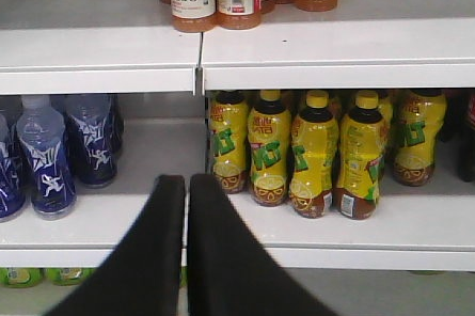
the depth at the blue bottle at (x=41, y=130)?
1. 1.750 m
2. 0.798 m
2

